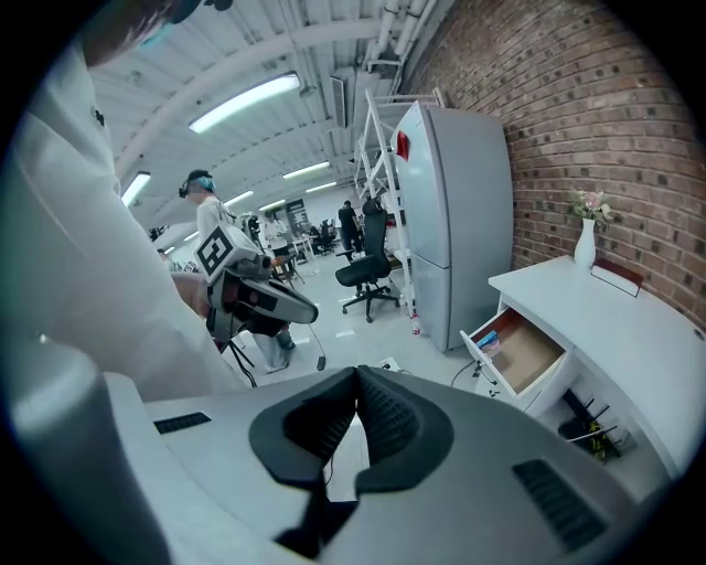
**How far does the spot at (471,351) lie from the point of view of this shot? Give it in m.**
approximately 0.562 m

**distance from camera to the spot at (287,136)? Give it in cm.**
approximately 234.9 cm

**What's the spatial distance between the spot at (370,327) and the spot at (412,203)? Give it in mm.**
approximately 1236 mm

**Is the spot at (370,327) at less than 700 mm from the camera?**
no

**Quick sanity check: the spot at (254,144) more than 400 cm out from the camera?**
no

